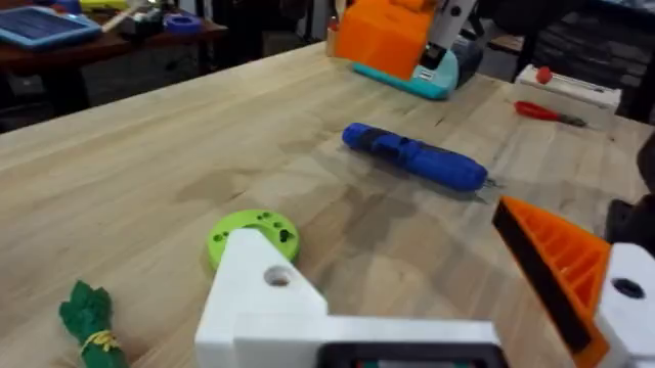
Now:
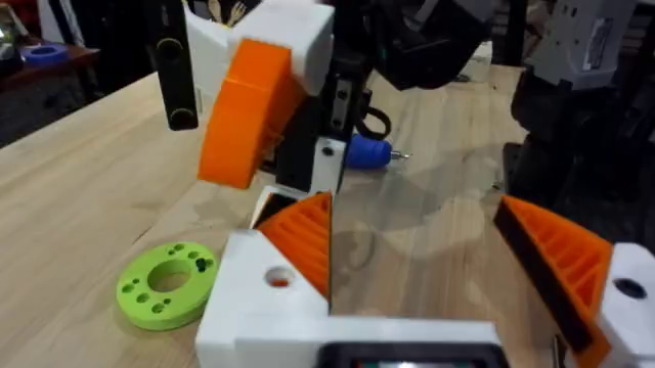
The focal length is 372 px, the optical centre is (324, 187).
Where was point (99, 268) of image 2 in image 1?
[196, 214]
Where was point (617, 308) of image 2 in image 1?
on the gripper
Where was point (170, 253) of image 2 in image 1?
[258, 217]
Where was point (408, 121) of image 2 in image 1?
[508, 152]
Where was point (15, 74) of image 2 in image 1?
[156, 35]
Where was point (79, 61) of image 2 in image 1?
[207, 35]
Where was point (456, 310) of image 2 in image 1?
[522, 352]
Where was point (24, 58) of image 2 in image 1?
[165, 24]
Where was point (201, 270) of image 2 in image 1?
[282, 240]
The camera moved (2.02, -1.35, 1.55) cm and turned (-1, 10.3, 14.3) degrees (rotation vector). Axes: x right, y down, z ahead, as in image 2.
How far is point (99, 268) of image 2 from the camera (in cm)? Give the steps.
Match in image 1: (196, 214)
Lens distortion: small
Without the rotation = (196, 214) rotated by (1, -10.3, -14.3) degrees = (128, 251)
Shift in x = 128 - 99 = 29 px
Pixels from centre = 128 - 324 = -196 px
Depth = (focal length * move right - pixels from centre * move ahead) / shift = (372 * 2.02 - (-196) * 1.55) / 29 = (751.44 - (-303.8)) / 29 = 1055.24 / 29 = 36.4 cm
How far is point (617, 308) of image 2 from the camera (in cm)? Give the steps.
Match in image 1: it moves with the camera, so can't triangulate
Depth by eye: about 10.2 cm
